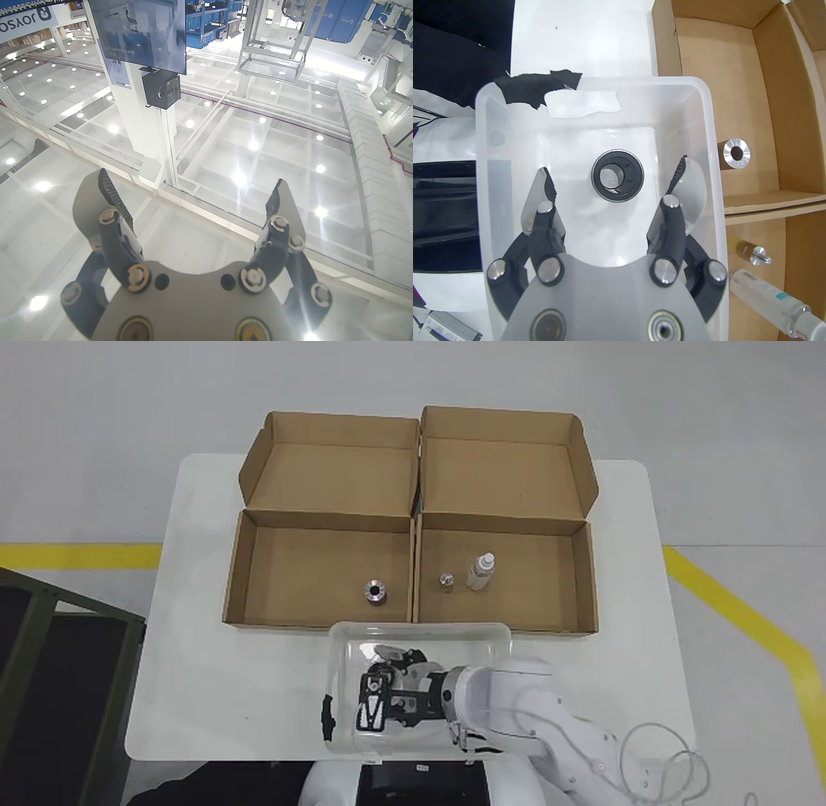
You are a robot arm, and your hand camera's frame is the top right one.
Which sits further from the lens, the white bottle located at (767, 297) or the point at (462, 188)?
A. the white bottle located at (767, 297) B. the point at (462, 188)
B
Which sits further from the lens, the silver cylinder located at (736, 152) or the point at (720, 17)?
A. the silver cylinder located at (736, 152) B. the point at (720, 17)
B
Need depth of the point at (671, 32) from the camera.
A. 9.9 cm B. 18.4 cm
B
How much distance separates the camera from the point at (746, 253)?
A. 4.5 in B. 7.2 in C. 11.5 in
B
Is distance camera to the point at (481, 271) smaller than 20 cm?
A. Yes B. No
B
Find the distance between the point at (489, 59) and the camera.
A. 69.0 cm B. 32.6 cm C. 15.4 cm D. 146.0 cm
B
